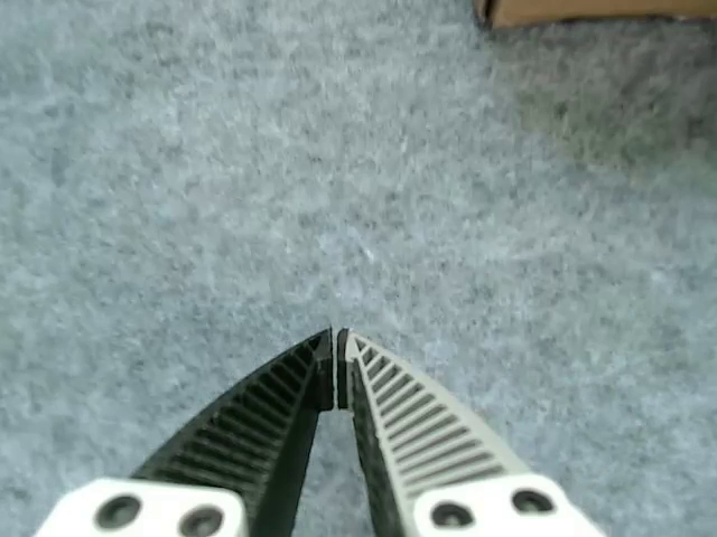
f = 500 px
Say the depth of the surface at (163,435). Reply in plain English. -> The camera is separated from the surface at (163,435) by 14.0 cm.
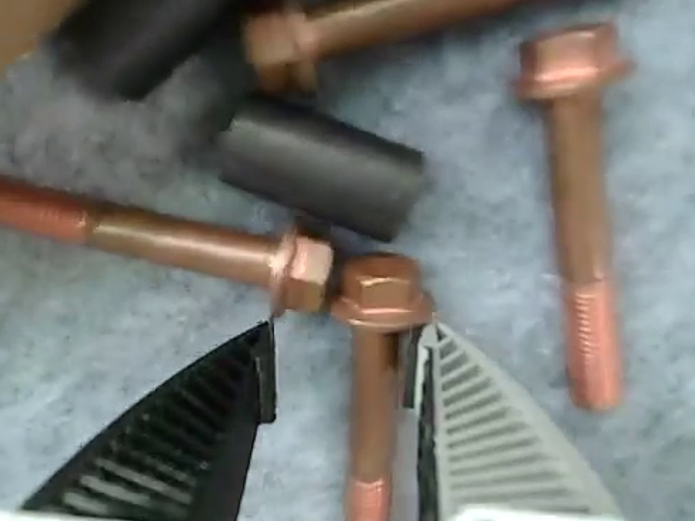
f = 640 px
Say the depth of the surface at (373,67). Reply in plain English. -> The camera is separated from the surface at (373,67) by 11.9 cm.
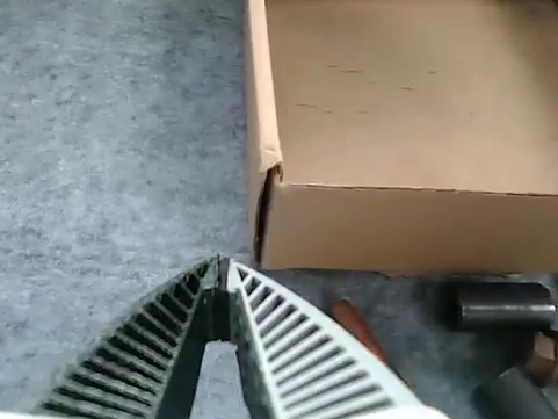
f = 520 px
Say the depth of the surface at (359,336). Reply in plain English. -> The camera is separated from the surface at (359,336) by 18.7 cm.
